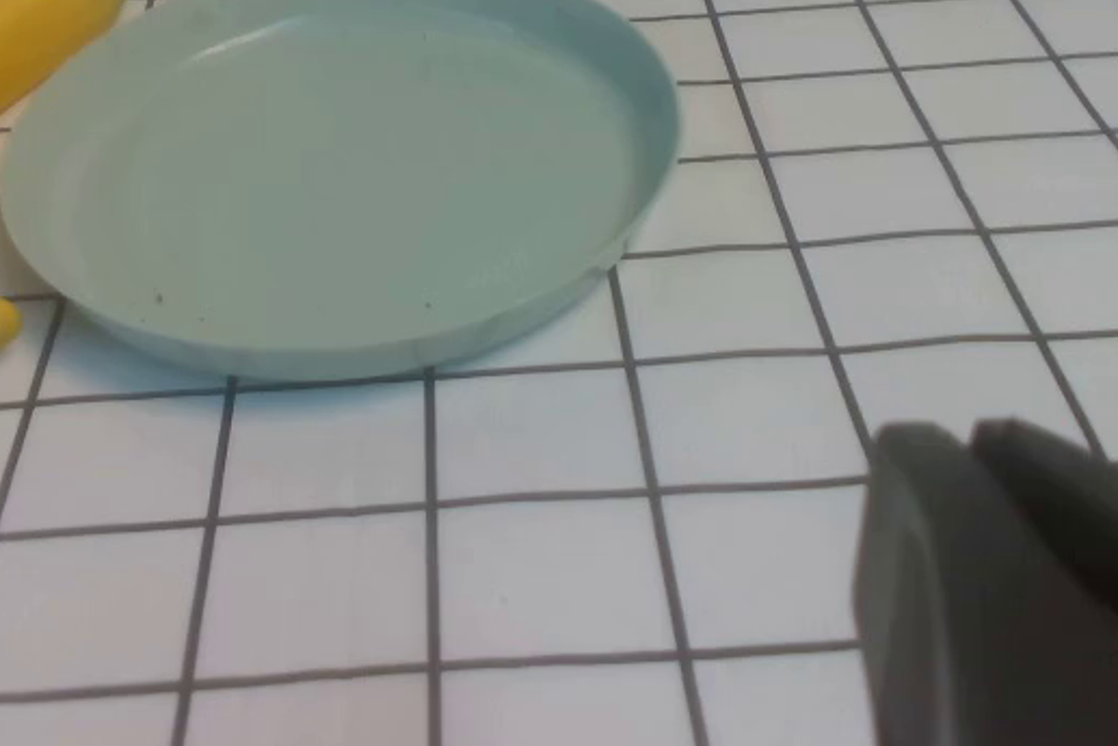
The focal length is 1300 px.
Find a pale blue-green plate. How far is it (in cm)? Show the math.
Location: (340, 167)
Opposite edges: (1, 204), (678, 136)
Size in the image = √((678 - 1)² + (204 - 136)²) = 680 px
True size ≈ 18.2 cm
Distance from the camera = focal length · true size / size in the image = 1300 · 18.2 / 680 = 34.8 cm
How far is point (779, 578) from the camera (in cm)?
26.8
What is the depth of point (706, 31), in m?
0.430
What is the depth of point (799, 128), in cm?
38.7
